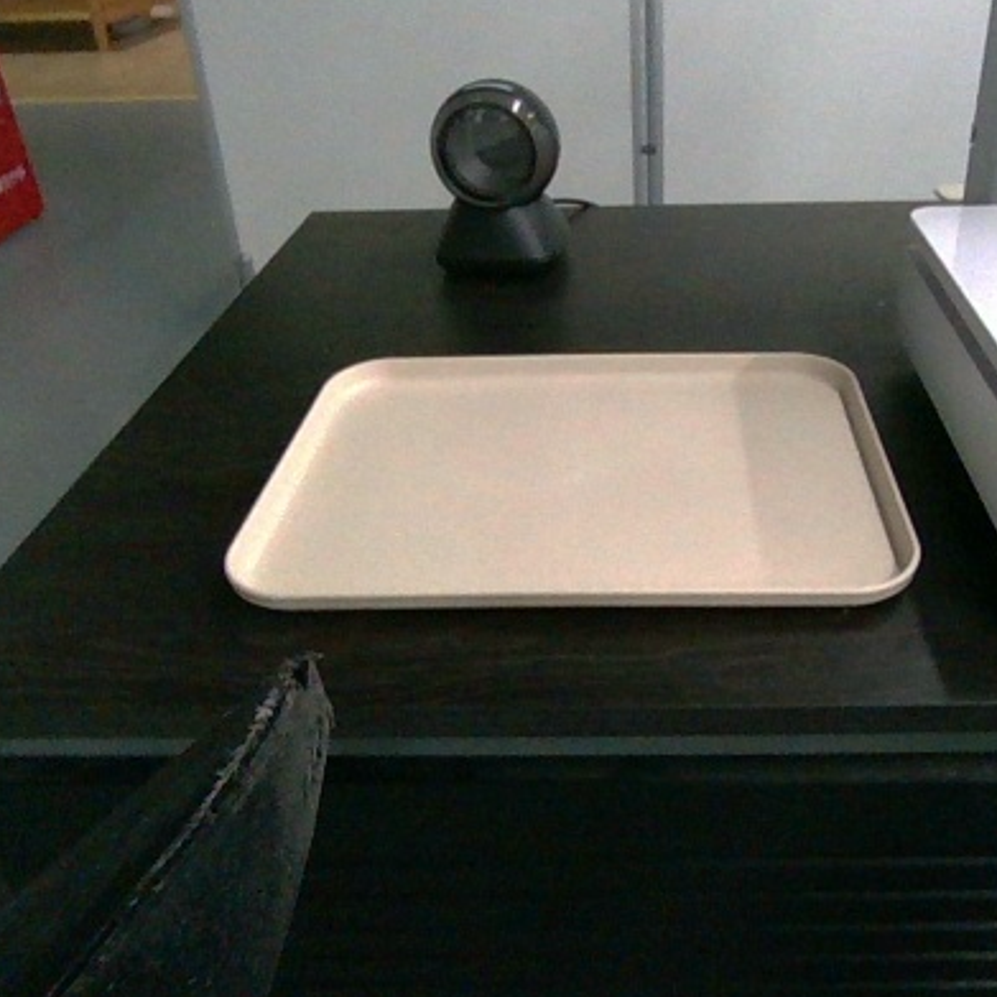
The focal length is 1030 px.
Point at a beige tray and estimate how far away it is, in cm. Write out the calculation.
Position in the image: (656, 478)
Opposite edges: (268, 483), (890, 477)
Size in the image = √((890 - 268)² + (483 - 477)²) = 622 px
Real size ≈ 29.9 cm
Distance from the camera = focal length × real size / size in the image = 1030 × 29.9 / 622 = 49.5 cm
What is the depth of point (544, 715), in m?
0.386
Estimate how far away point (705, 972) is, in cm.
43.2
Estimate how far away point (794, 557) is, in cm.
45.3
